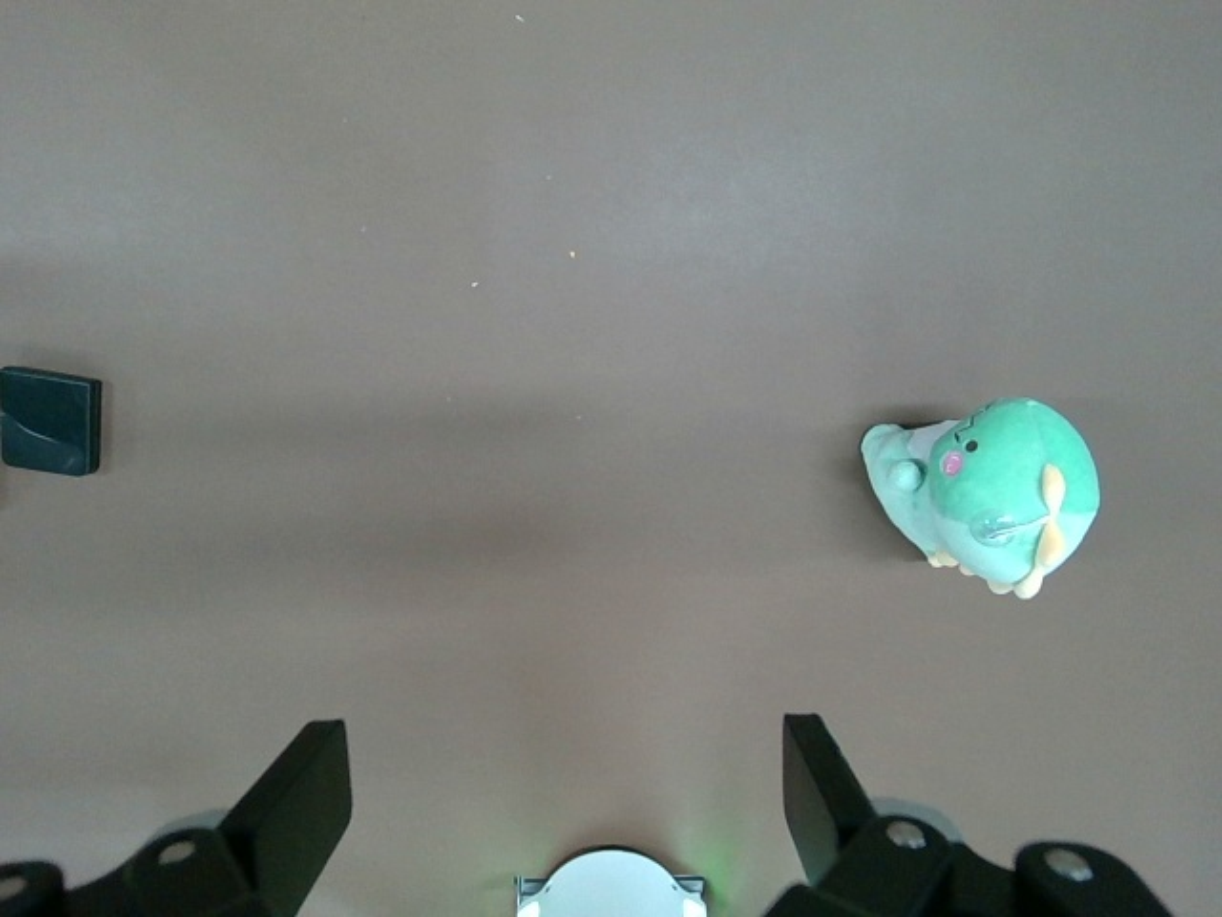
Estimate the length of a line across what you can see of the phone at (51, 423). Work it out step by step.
Actual size ≈ 8.6 cm
Edges: (51, 371), (51, 472)
Apparent size = 472 - 371 = 101 px
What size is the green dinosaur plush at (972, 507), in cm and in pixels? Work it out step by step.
Actual size ≈ 15.4 cm
Edges: (894, 524), (1098, 482)
Apparent size = √((1098 - 894)² + (524 - 482)²) = 208 px
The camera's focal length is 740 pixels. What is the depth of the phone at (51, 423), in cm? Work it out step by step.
Depth = focal length · actual size / apparent size = 740 · 8.6 / 101 = 63.0 cm
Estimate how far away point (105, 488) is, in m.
0.639
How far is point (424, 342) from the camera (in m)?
0.613
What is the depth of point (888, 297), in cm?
60.7
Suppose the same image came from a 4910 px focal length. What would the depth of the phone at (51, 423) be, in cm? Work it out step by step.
Depth = focal length · actual size / apparent size = 4910 · 8.6 / 101 = 418.1 cm
